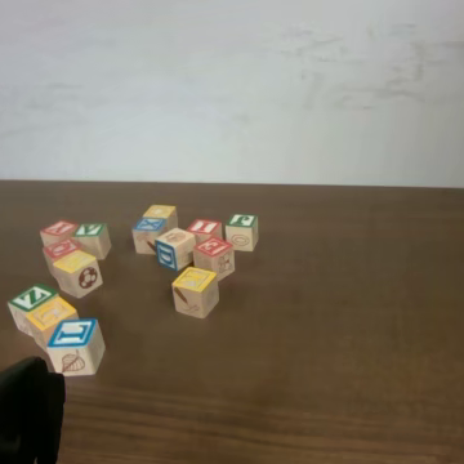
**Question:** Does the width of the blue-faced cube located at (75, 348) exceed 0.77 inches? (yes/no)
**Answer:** Yes.

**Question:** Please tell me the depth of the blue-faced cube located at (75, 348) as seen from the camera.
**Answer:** 11.9 inches.

